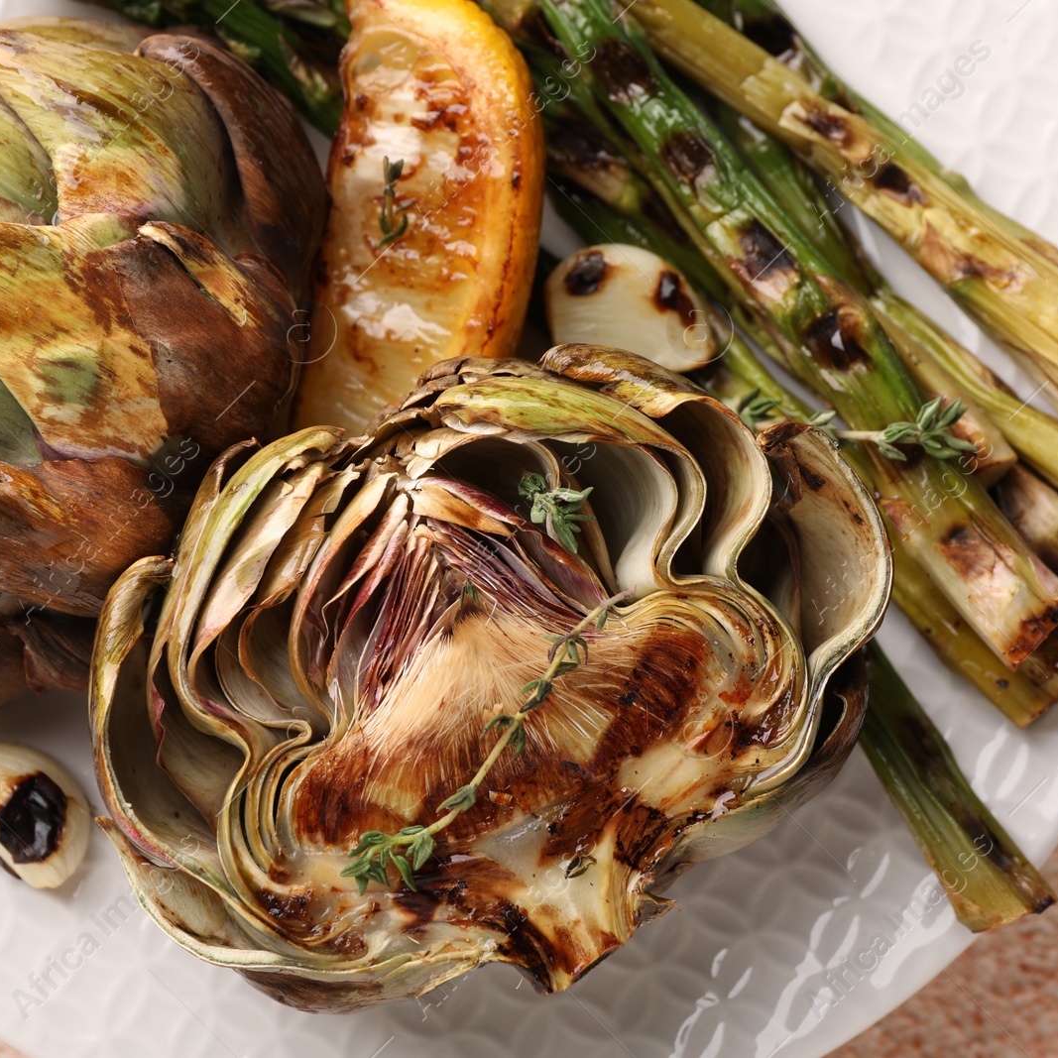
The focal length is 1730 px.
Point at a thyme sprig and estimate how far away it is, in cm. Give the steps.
Pixel: (469, 795)
Edges: (361, 893), (628, 592)
Span in pixels = √((628 - 361)² + (893 - 592)²) = 402 px
Physical span ≈ 4.9 cm
Distance from the camera = focal length × physical span / span in pixels = 1730 × 4.9 / 402 = 21.1 cm
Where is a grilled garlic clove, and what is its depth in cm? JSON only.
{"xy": [2, 804], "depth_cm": 26.4}
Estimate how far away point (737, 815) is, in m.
0.220
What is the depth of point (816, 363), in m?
0.263
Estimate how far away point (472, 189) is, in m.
0.252
